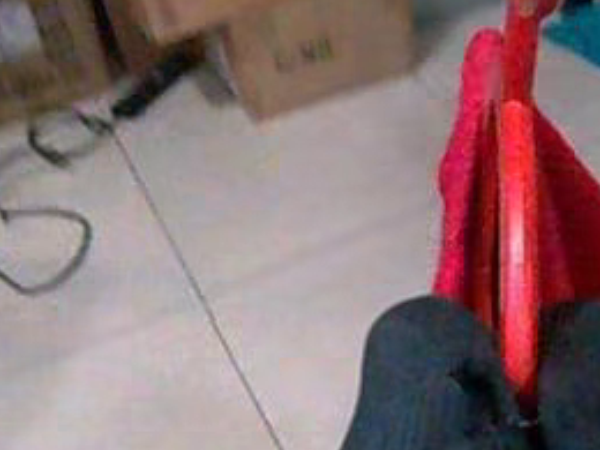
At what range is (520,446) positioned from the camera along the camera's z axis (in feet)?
0.23

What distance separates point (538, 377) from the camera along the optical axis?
79 millimetres

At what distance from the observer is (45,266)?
152.5cm

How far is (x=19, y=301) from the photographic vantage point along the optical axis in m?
1.47

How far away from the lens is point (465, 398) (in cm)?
7.2

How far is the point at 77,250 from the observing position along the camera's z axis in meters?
1.54

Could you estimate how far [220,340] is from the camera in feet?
4.26
